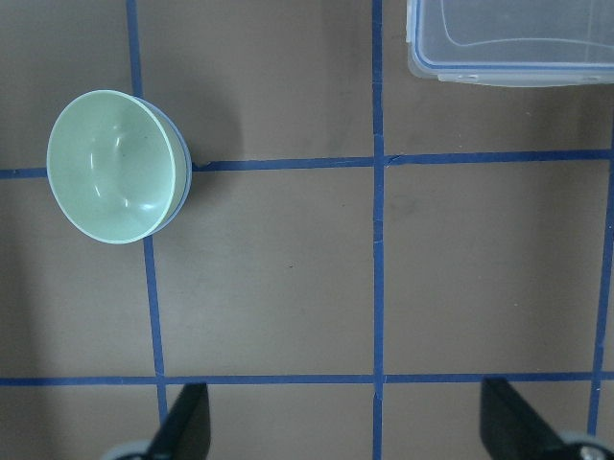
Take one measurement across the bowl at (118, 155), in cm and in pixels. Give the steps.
Actual size ~ 13.4 cm
Edges: (66, 215), (166, 116)
Size in pixels = sqrt((166 - 66)**2 + (215 - 116)**2) = 141 px
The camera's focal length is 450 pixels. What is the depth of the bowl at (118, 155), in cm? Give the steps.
Distance from the camera = focal length * actual size / size in pixels = 450 * 13.4 / 141 = 42.8 cm
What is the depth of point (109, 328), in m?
0.500
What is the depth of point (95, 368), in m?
0.508
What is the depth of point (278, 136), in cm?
45.8
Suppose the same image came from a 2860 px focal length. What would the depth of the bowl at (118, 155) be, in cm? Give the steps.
Distance from the camera = focal length * actual size / size in pixels = 2860 * 13.4 / 141 = 271.8 cm
